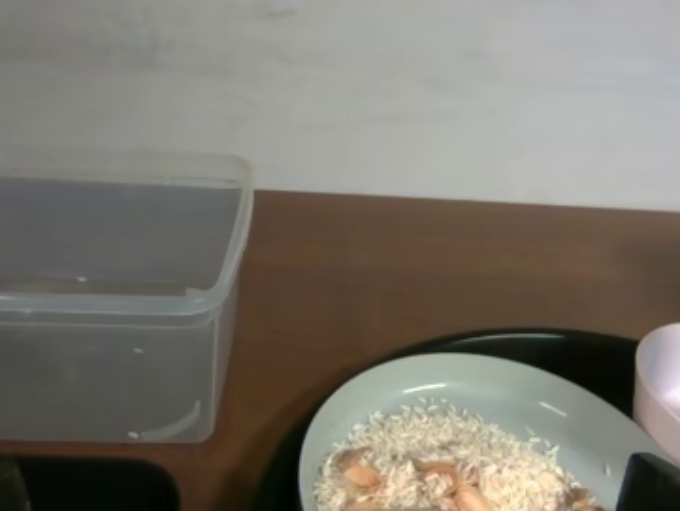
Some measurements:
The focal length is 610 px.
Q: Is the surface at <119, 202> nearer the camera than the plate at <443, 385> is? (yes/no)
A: No
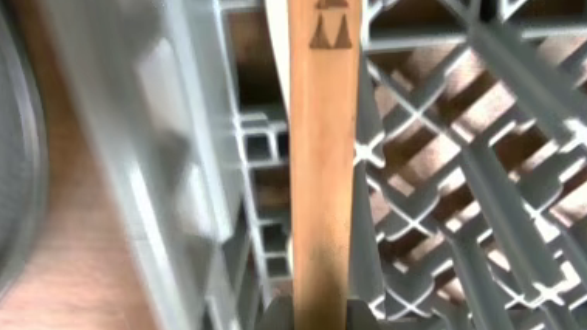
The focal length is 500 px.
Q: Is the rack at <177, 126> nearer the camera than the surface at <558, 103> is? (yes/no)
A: No
